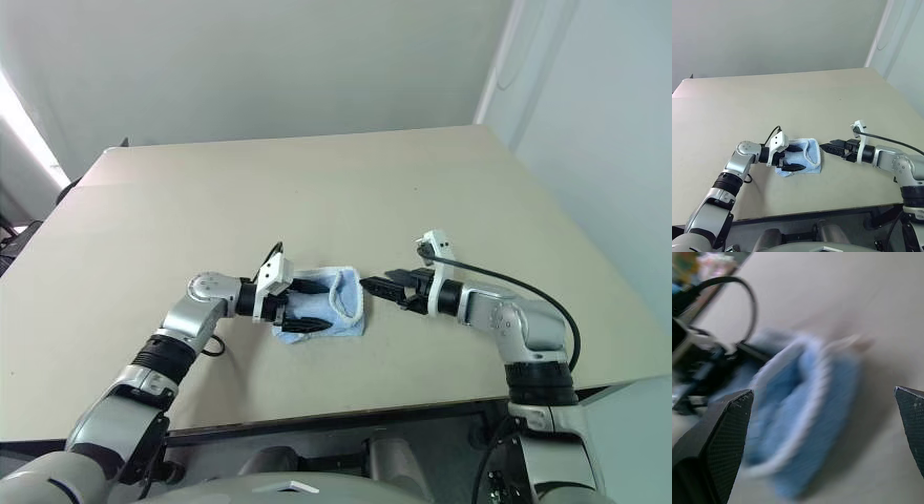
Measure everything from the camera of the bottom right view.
The depth of the spot at (915, 377) is thirteen centimetres.
In this photo, of the spot at (902, 399) and the spot at (725, 384), the one closer to the camera is the spot at (902, 399).
Depth-wise, of the spot at (726, 362) and the spot at (793, 395), the nearer is the spot at (793, 395).
The z-distance from the camera to the spot at (861, 466) is twelve centimetres.
